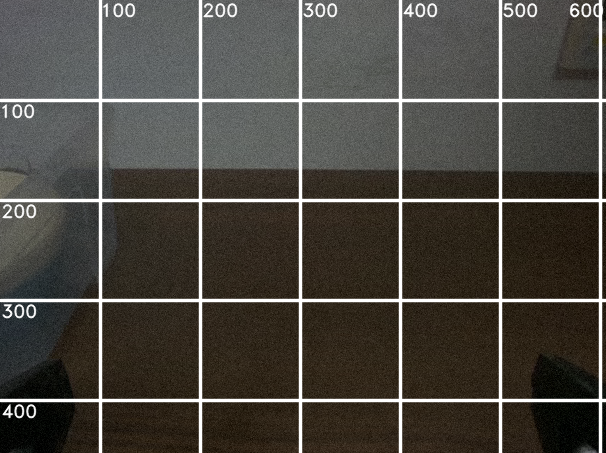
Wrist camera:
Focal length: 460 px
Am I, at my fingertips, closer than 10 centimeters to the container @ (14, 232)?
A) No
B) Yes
A)
